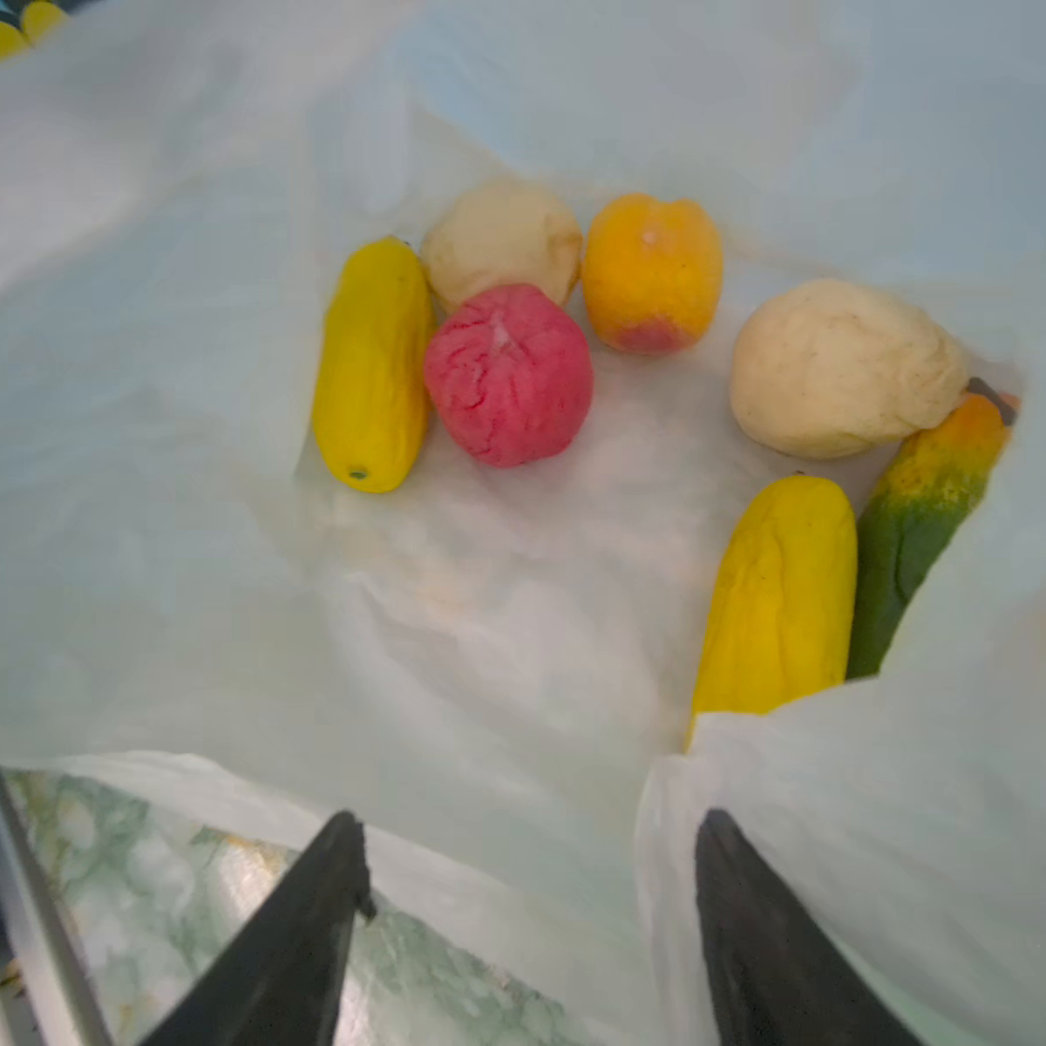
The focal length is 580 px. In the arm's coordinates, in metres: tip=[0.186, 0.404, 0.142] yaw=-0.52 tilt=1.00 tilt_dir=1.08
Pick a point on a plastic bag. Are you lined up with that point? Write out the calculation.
Plastic bag: at (478, 666)
Where the gripper would land if lowered vertically: (537, 856)
Gap right in the image ≈ -0.022 m
Gap up in the image ≈ 0.063 m
Image right, in the arm's axes = (cos(yaw), sin(yaw)) = (cos(-0.52), sin(-0.52)) = (0.868, -0.497)
Image up, in the arm's axes = (-sin(yaw), cos(yaw)) = (0.497, 0.868)
Move = gap right × image right + gap up × image up = -0.022 × (0.868, -0.497) + 0.063 × (0.497, 0.868) = (0.012, 0.066) m
Goal = tip + move = (0.186, 0.404) + (0.012, 0.066) = (0.198, 0.470) m
Distance to move = √(0.012² + 0.066²) = 0.067 m
Lined up (within 0.02 m)? 0.067 ≥ 0.02, so no
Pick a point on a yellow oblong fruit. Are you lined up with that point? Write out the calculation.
Yellow oblong fruit: at (380, 317)
Where the gripper would land if lowered vertically: (537, 856)
Gap right in the image ≈ -0.064 m
Gap up in the image ≈ 0.189 m
Image right, in the arm's axes = (cos(yaw), sin(yaw)) = (cos(-0.52), sin(-0.52)) = (0.868, -0.497)
Image up, in the arm's axes = (-sin(yaw), cos(yaw)) = (0.497, 0.868)
Move = gap right × image right + gap up × image up = -0.064 × (0.868, -0.497) + 0.189 × (0.497, 0.868) = (0.038, 0.196) m
Goal = tip + move = (0.186, 0.404) + (0.038, 0.196) = (0.224, 0.600) m
Distance to move = √(0.038² + 0.196²) = 0.200 m
Lined up (within 0.02 m)? 0.200 ≥ 0.02, so no
